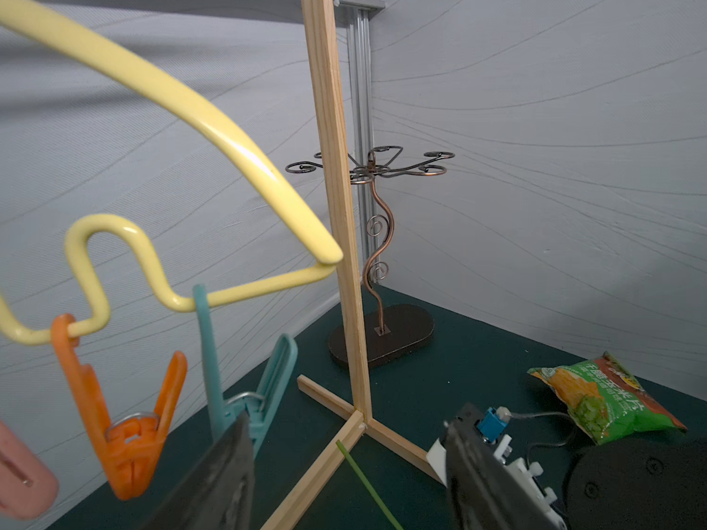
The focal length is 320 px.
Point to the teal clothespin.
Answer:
(212, 357)

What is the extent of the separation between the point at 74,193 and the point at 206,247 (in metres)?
0.172

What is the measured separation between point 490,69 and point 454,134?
109mm

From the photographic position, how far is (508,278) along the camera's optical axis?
2.066 ft

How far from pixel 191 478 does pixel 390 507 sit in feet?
1.292

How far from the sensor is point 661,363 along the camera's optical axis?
1.712 ft

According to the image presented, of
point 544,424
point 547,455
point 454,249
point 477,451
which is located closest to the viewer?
point 477,451

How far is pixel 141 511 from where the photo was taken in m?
0.400

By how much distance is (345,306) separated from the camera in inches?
14.53

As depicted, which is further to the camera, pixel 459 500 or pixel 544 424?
pixel 544 424

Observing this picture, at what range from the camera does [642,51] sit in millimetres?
402

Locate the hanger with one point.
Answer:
(217, 126)

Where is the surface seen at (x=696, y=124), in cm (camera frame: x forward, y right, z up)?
(39.8, 43.1, 16.6)

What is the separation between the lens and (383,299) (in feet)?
2.472

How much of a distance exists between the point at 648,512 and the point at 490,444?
97 mm

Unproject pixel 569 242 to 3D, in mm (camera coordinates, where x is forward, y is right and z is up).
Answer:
(535, 364, 36)

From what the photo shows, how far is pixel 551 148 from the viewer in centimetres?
50.2

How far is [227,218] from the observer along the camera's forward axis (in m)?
0.510

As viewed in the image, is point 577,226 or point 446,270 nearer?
point 577,226
